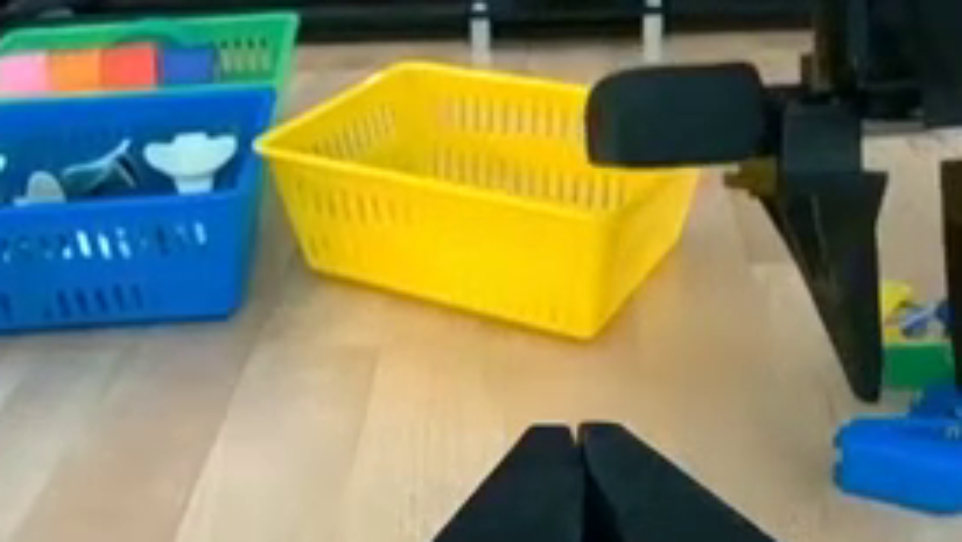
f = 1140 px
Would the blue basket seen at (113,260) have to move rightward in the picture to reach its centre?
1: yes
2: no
1
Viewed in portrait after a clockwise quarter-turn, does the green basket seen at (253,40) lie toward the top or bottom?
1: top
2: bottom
1
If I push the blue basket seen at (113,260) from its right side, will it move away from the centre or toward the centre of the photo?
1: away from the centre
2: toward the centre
1
